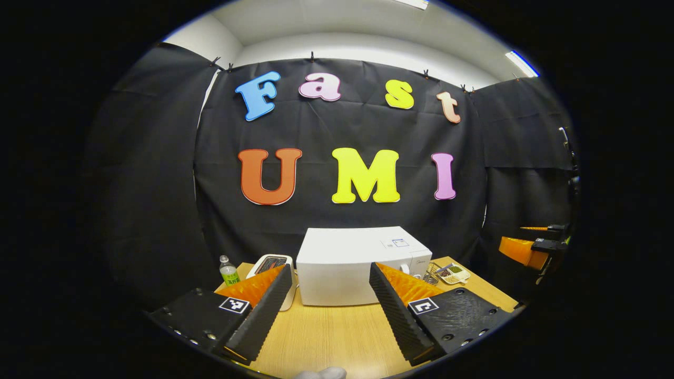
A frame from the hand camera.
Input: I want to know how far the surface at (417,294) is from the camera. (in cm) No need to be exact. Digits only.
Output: 8
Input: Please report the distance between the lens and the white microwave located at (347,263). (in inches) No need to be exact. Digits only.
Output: 16
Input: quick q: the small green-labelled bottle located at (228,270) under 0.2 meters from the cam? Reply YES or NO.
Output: NO
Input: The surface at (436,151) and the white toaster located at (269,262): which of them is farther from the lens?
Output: surface at (436,151)
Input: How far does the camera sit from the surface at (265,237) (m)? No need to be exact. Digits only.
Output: 0.72
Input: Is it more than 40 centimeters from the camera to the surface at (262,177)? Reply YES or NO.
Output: YES
